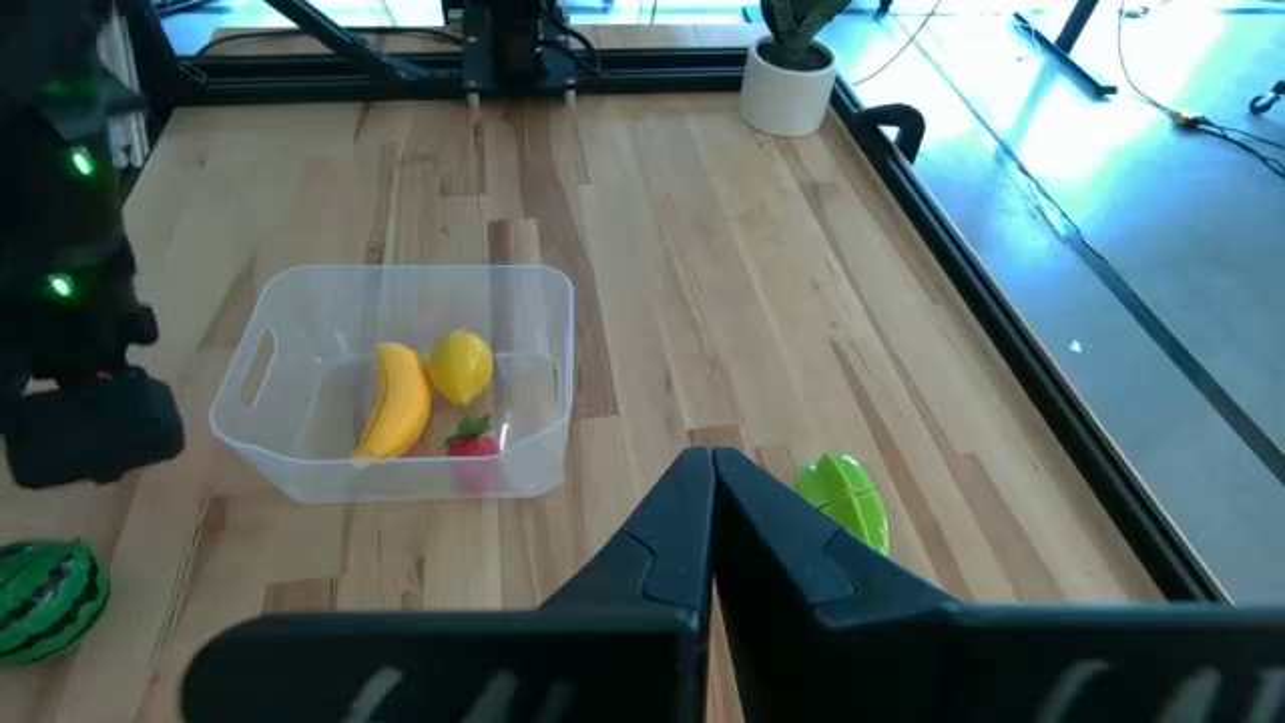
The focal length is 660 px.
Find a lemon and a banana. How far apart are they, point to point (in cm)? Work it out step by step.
Lemon: at (464, 366), depth ≈ 44.1 cm
Banana: at (396, 404), depth ≈ 42.4 cm
Gap in the image plane ≈ 4.7 cm
Depth gap = 44.1 − 42.4 = 1.7 cm
Distance = √(gap in the image plane² + depth gap²) = √(4.7² + 1.7²) = 5.0 cm
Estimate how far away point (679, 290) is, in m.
0.553
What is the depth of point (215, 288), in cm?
50.9
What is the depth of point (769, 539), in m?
0.073
